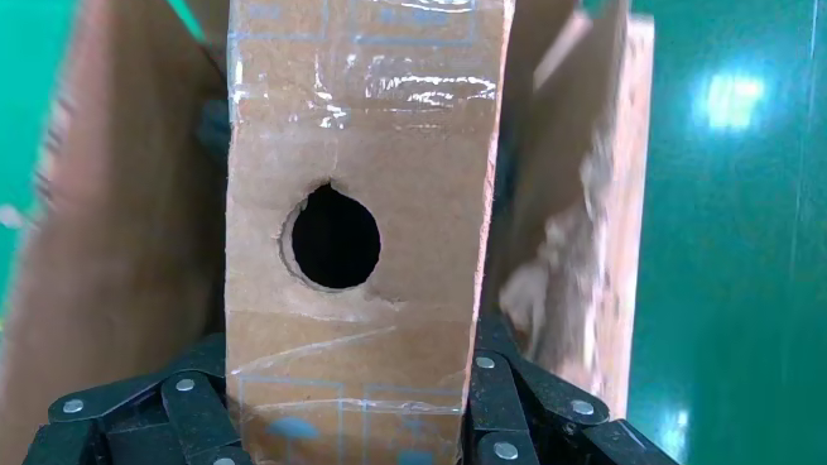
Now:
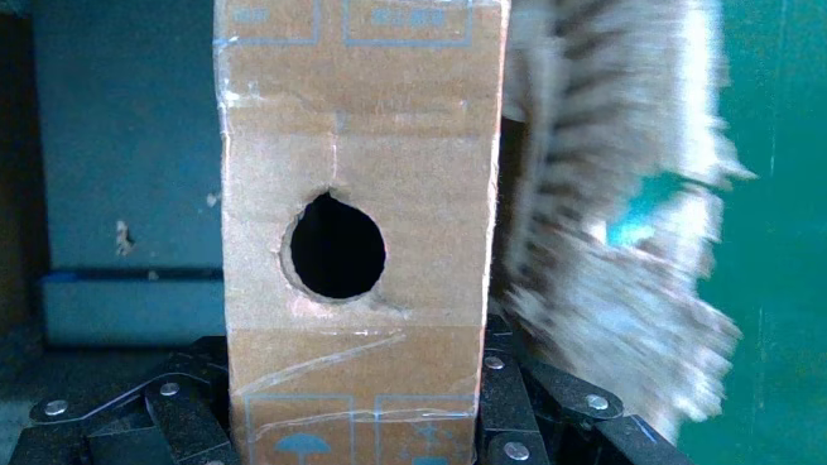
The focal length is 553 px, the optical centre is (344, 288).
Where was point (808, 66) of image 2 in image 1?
[738, 324]
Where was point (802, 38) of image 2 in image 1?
[735, 307]
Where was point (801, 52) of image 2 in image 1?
[734, 315]
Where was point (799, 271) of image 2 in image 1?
[729, 453]
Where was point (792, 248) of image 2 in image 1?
[725, 436]
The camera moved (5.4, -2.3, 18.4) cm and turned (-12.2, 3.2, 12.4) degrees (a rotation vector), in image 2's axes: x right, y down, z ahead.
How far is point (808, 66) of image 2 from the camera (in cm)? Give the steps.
Match in image 1: (738, 324)
Lens distortion: small
Without the rotation = (738, 324) rotated by (12.2, -3.2, -12.4) degrees = (688, 126)
Shift in x = 688 - 808 = -120 px
Pixels from centre = 688 - 344 = 344 px
Depth = (focal length * move right - pixels from centre * move ahead) / shift = (553 * 5.4 - 344 * 18.4) / (-120) = (2986.2 - 6329.6) / (-120) = -3343.4 / (-120) = 27.9 cm
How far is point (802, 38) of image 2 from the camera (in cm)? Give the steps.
Match in image 1: (735, 307)
Lens distortion: small
Without the rotation = (735, 307) rotated by (12.2, -3.2, -12.4) degrees = (684, 109)
Shift in x = 684 - 802 = -118 px
Pixels from centre = 684 - 344 = 340 px
Depth = (focal length * move right - pixels from centre * move ahead) / shift = (553 * 5.4 - 340 * 18.4) / (-118) = (2986.2 - 6256) / (-118) = -3269.8 / (-118) = 27.7 cm
